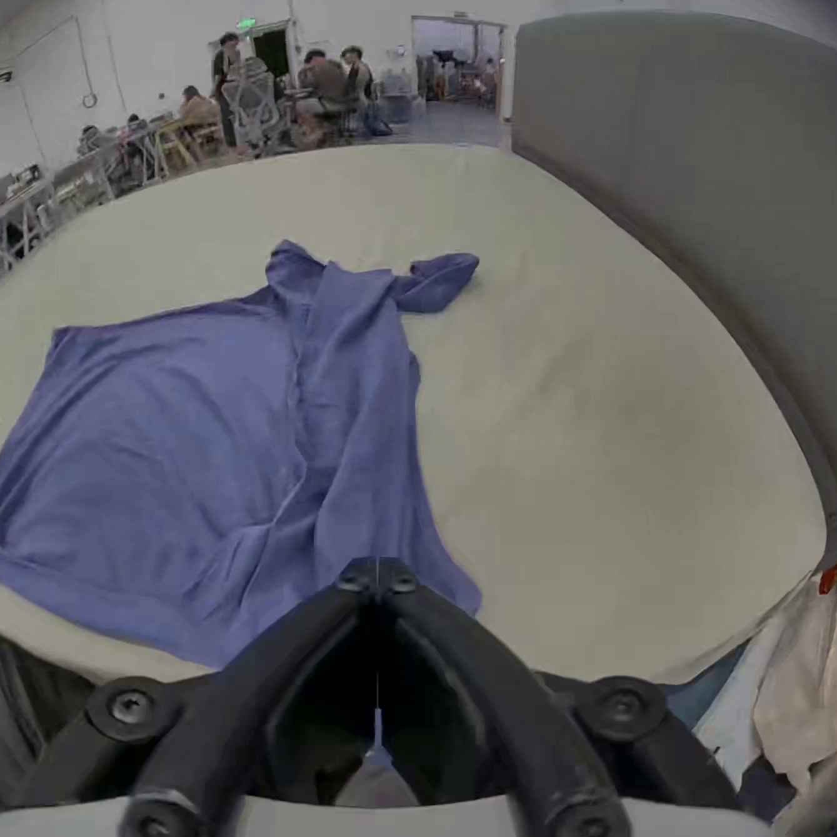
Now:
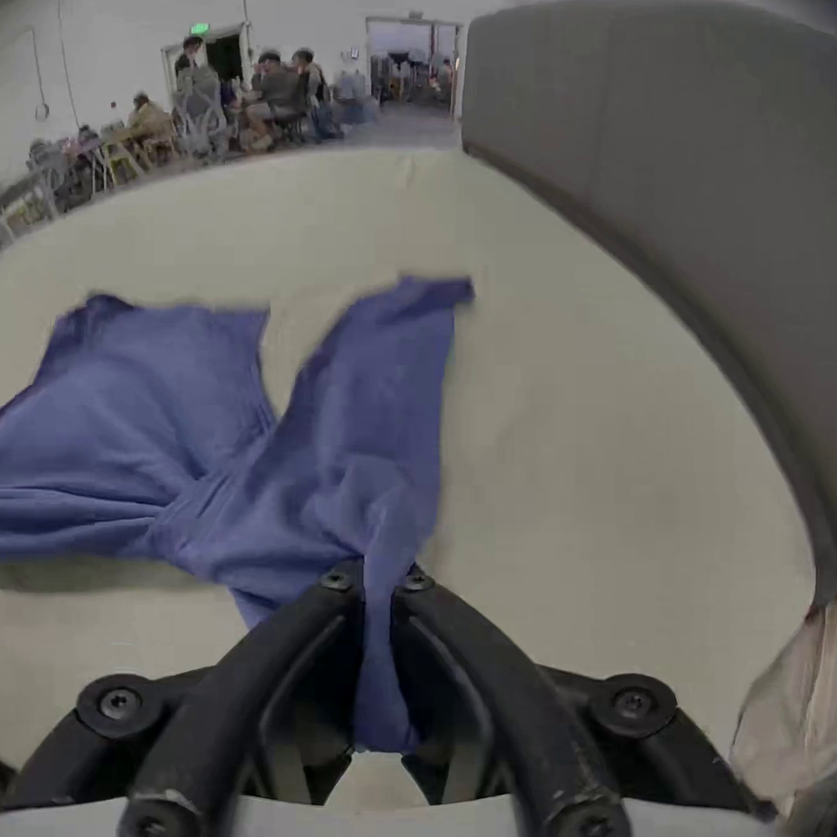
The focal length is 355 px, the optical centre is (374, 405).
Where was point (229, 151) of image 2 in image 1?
[280, 144]
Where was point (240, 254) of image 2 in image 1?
[322, 226]
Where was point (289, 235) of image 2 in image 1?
[364, 214]
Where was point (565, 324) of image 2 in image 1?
[603, 295]
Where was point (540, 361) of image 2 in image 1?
[583, 319]
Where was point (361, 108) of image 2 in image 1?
[408, 106]
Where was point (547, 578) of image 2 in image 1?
[594, 468]
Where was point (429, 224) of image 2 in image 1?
[487, 211]
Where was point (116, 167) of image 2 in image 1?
[167, 156]
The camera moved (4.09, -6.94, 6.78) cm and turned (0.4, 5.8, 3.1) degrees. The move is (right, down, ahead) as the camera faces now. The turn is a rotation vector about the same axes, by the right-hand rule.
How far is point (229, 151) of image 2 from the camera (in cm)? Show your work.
In image 1: (280, 144)
Lens distortion: too large to triangulate
Estimated depth ≈ 295.3 cm
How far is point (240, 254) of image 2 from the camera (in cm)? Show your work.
In image 1: (322, 226)
Lens distortion: too large to triangulate
Estimated depth ≈ 48.4 cm
